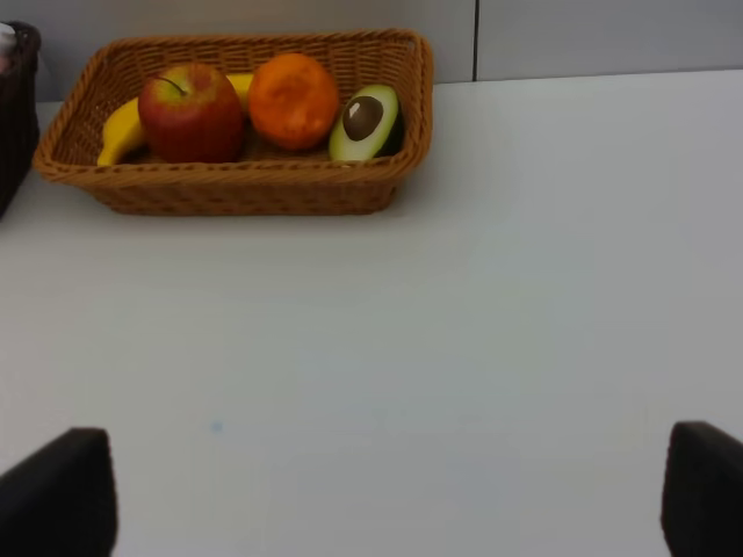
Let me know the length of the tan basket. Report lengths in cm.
The overall length of the tan basket works out to 29.3 cm.
